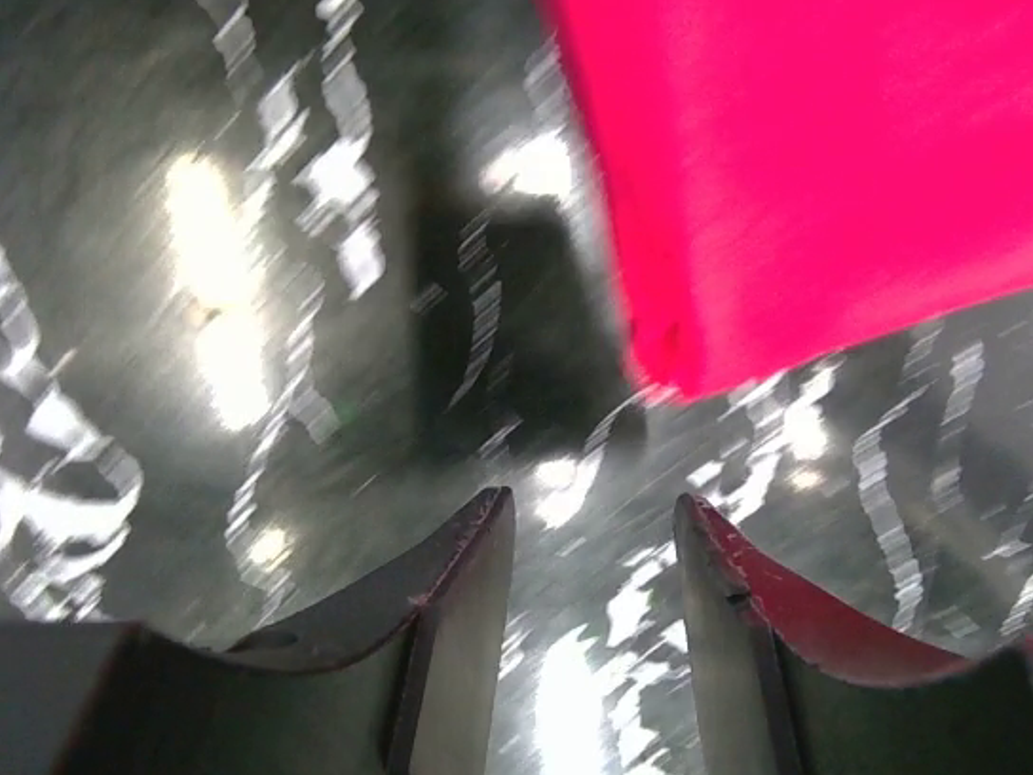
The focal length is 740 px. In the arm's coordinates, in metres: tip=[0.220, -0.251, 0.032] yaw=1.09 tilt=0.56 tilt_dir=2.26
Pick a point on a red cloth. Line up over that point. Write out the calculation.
Red cloth: pixel (855, 149)
Where the gripper would land: (570, 470)
Gap right in the image ≈ 0.053 m
Gap up in the image ≈ 0.071 m
Image right, in the arm's axes = (cos(yaw), sin(yaw)) = (cos(1.09), sin(1.09)) = (0.462, 0.887)
Image up, in the arm's axes = (-sin(yaw), cos(yaw)) = (-0.887, 0.462)
Move = gap right · image right + gap up · image up = 0.053 · (0.462, 0.887) + 0.071 · (-0.887, 0.462) = (-0.038, 0.080) m
Goal = tip + move = (0.220, -0.251) + (-0.038, 0.080) = (0.182, -0.171) m
Distance to move = √((-0.038)² + 0.080²) = 0.089 m
Lined up before moving (within 0.02 m)? 0.089 ≥ 0.02, so no
